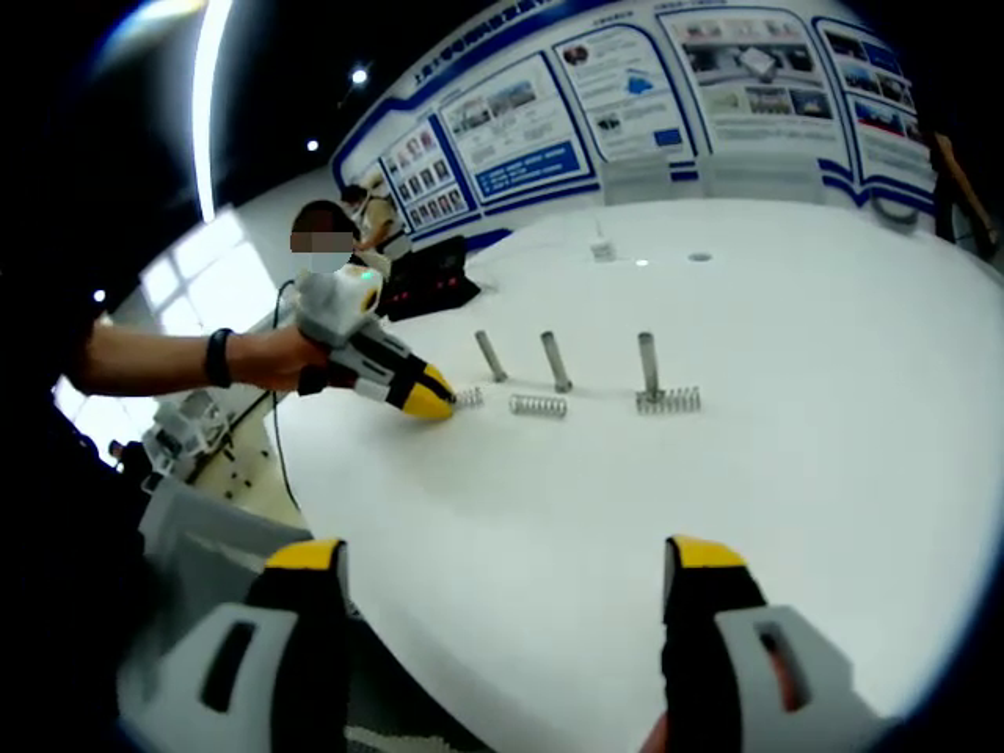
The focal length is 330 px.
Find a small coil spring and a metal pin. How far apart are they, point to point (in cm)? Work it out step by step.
Small coil spring: pixel (521, 403), depth ~ 29.6 cm
Metal pin: pixel (562, 385), depth ~ 29.4 cm
Difference across the image ~ 4.0 cm
Depth difference = 29.6 - 29.4 = 0.2 cm
Distance = sqrt(difference across the image**2 + depth difference**2) = sqrt(4.0**2 + 0.2**2) = 4.0 cm
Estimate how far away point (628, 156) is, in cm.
164.5
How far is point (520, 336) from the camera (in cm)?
41.7
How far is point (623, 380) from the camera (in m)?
0.28
